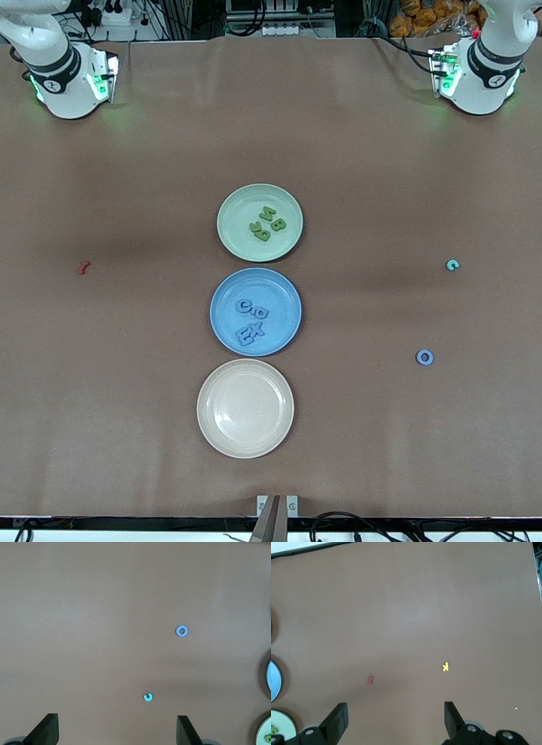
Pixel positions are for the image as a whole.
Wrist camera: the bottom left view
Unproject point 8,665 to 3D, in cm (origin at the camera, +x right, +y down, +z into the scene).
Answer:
(-38.9, 6.6, 59.9)

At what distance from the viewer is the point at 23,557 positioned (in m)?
0.590

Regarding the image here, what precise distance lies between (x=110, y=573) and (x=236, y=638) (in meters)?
0.429

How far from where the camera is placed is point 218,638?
622 mm

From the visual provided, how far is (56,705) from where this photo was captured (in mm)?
609

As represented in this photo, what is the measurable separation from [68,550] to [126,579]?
191 millimetres

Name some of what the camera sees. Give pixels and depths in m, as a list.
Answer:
- teal letter (148, 697): 0.618 m

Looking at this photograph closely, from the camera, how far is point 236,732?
0.635m

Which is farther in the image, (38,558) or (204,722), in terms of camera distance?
(204,722)

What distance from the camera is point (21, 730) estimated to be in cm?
60.7

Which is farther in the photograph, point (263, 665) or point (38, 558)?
point (263, 665)

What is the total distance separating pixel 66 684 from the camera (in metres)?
0.608

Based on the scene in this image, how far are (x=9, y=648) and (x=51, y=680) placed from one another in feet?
0.529

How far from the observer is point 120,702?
0.617 m

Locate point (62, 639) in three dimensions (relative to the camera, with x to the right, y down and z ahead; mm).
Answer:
(-220, -11, 603)

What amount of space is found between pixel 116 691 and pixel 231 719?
375mm

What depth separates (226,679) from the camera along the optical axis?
628 millimetres
